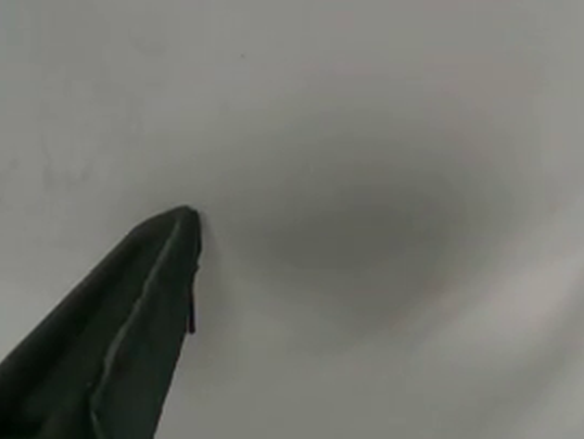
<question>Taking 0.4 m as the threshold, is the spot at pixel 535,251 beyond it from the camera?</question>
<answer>no</answer>
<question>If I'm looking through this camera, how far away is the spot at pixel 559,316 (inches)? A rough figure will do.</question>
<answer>9 in</answer>
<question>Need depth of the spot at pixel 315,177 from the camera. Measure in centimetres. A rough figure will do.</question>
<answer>14 cm</answer>
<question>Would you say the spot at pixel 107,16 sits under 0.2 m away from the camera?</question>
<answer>yes</answer>
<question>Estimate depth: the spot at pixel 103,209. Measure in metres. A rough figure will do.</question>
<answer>0.13 m</answer>
